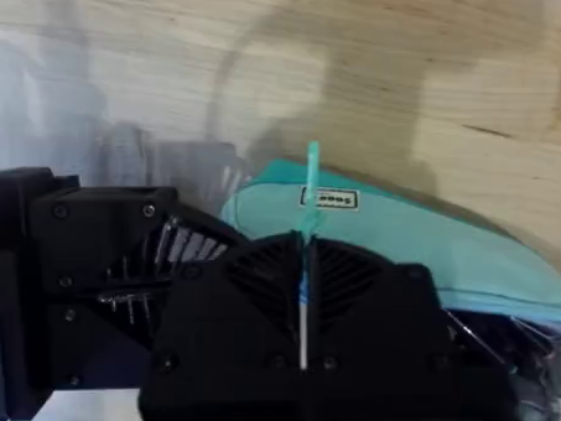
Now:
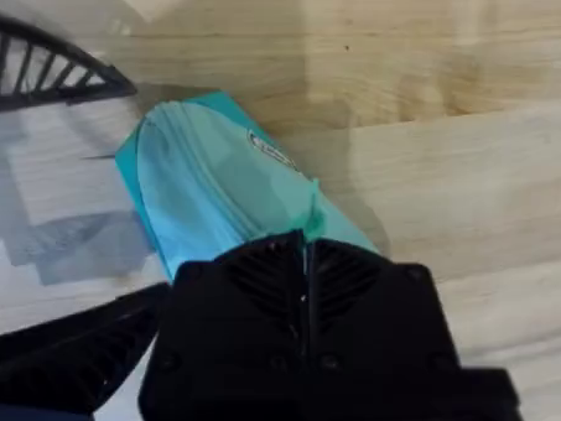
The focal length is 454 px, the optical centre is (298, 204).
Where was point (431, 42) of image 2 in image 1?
out of view
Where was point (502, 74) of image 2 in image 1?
out of view
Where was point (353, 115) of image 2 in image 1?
out of view
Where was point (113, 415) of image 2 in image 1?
hidden
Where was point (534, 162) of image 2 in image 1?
out of view
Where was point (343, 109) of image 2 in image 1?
out of view
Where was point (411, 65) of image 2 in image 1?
out of view
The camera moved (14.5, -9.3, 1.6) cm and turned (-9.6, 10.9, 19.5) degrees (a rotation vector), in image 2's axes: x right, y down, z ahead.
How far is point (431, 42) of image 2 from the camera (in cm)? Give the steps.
Match in image 1: out of view, so can't triangulate
Depth ~ 28.6 cm
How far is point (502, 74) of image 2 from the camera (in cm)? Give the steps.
Match in image 1: out of view, so can't triangulate
Depth ~ 30.6 cm
